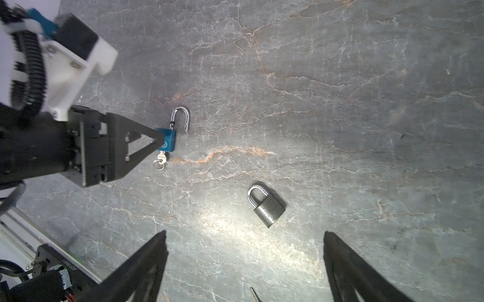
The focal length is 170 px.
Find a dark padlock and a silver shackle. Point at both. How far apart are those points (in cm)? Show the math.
Dark padlock: pixel (269, 210), depth ≈ 21.6 cm
Silver shackle: pixel (182, 108), depth ≈ 28.2 cm
Gap across the image ≈ 19.2 cm
Depth gap = 28.2 - 21.6 = 6.6 cm
Straight-line distance = √(gap across the image² + depth gap²) = √(19.2² + 6.6²) = 20.3 cm
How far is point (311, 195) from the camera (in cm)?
21.4
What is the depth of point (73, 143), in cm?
16.4
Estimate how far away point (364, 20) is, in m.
0.206
